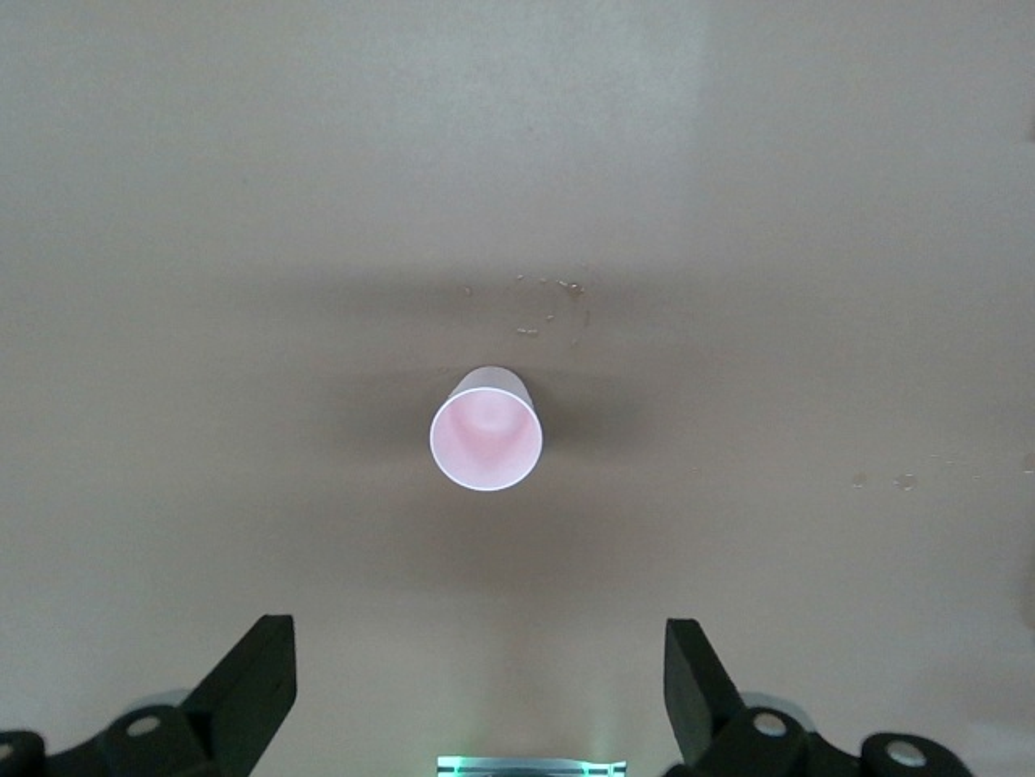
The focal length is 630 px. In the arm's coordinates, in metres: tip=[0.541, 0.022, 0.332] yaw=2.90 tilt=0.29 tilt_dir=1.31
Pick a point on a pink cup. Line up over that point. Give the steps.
Pink cup: pixel (487, 433)
Going straight down, the gripper lands at: (509, 313)
Offset right in the image ≈ -0.021 m
Offset up in the image ≈ -0.095 m
Image right, in the arm's axes = (cos(yaw), sin(yaw)) = (cos(2.90), sin(2.90)) = (-0.971, 0.239)
Image up, in the arm's axes = (-sin(yaw), cos(yaw)) = (-0.239, -0.971)
Move = offset right · image right + offset up · image up = -0.021 · (-0.971, 0.239) + (-0.095) · (-0.239, -0.971) = (0.043, 0.087) m
Target = tip + move = (0.541, 0.022) + (0.043, 0.087) = (0.584, 0.109) m
Distance to move = √(0.043² + 0.087²) = 0.097 m
Lined up already (within 0.02 m)? 0.097 ≥ 0.02, so no
